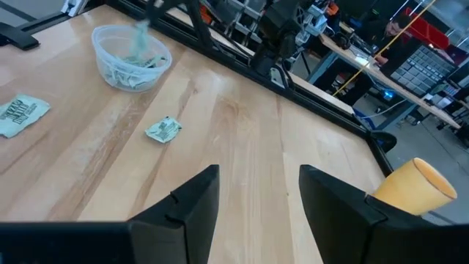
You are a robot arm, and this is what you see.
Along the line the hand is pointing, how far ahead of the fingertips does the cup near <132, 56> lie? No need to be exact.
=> 0.29 metres.
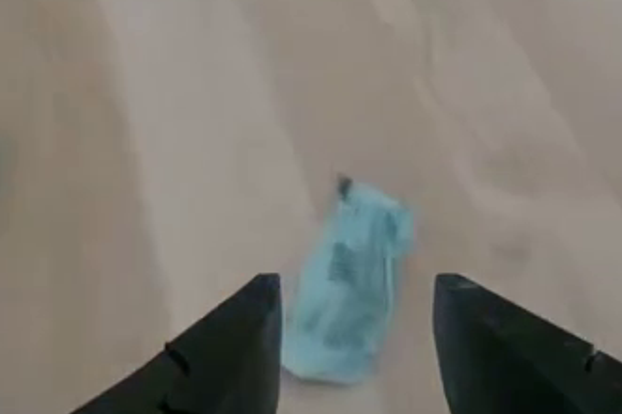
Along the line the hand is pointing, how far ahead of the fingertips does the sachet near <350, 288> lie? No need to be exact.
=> 0.05 metres.
